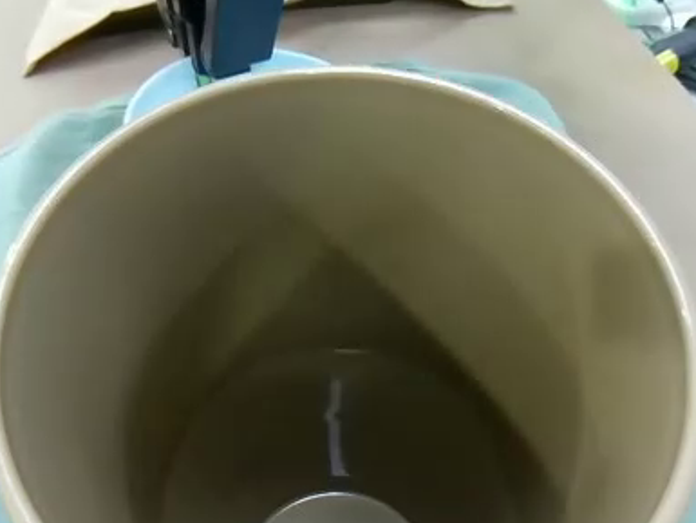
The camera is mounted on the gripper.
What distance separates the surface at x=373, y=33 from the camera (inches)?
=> 18.0 in
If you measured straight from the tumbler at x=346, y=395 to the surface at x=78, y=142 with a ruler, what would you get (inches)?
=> 9.9 in
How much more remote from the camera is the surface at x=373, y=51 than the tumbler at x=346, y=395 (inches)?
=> 11.0 in
